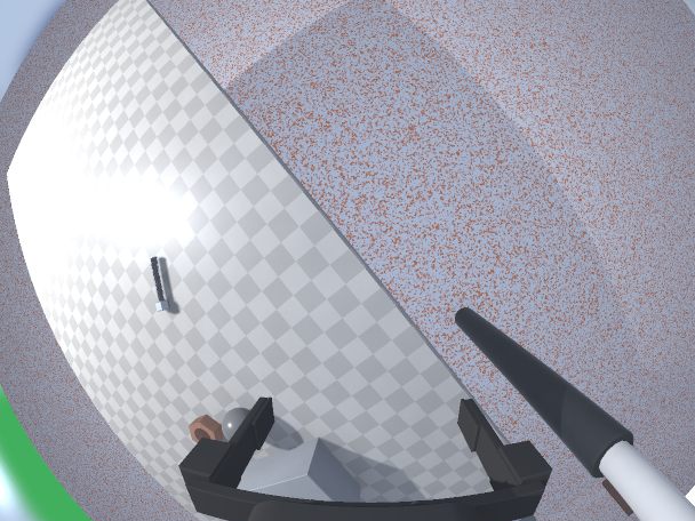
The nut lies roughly 25.9 cm from the fingertips.
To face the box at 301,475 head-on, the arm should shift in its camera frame down.
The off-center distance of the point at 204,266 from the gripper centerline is 17.7 cm to the left.
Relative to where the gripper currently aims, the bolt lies 23.9 cm to the left and 5.8 cm up.
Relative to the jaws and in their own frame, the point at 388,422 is 2.4 cm to the right, 9.6 cm down and 13.8 cm forward.
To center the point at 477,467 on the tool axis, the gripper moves 14.0 cm to the right and 17.8 cm down.
